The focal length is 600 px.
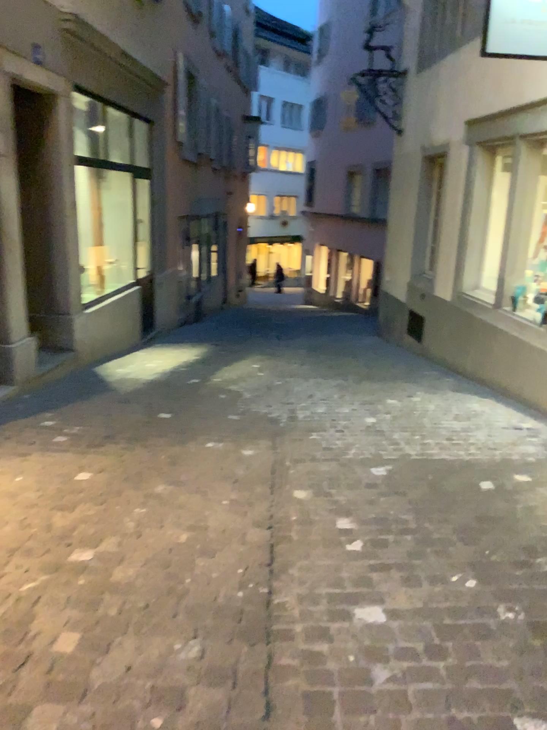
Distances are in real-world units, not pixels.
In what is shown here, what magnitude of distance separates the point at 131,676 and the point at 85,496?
1.37 m

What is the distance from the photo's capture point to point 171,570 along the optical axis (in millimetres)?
2398

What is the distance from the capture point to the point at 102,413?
460cm

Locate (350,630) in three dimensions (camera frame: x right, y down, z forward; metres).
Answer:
(0.27, 0.95, 2.09)

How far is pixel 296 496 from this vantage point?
324 centimetres

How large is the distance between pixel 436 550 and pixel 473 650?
0.70 metres

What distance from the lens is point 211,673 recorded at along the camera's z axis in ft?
6.08

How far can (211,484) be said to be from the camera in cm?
332

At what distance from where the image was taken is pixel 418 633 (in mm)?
2074

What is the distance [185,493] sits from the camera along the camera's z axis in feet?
10.4

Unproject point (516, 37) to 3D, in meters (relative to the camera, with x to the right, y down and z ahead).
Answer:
(1.72, -2.26, 4.26)

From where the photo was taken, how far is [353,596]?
7.57ft

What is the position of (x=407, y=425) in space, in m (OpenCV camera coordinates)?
(1.04, 0.52, 4.64)

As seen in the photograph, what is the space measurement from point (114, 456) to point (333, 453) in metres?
1.40

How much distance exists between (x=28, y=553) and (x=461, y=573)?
69.8 inches

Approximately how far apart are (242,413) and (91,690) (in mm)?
3205

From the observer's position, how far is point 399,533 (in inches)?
112

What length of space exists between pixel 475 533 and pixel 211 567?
1262 millimetres
